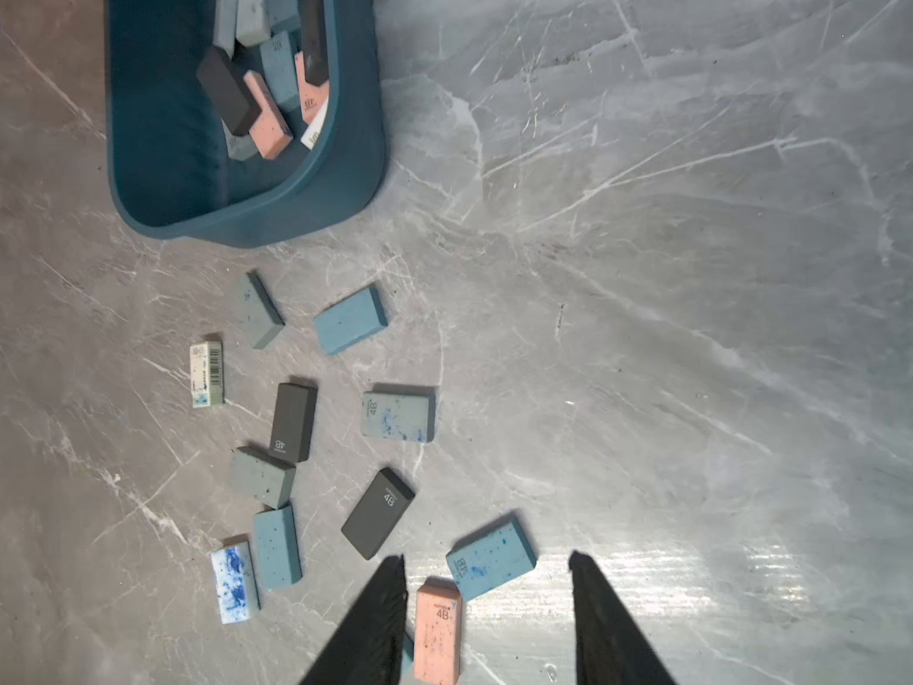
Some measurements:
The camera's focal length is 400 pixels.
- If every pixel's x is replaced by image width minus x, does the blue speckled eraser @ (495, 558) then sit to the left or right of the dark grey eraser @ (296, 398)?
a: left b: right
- a: left
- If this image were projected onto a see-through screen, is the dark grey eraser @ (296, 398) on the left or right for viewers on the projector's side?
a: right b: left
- b: left
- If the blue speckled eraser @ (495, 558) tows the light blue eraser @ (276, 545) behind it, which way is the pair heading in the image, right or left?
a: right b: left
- a: right
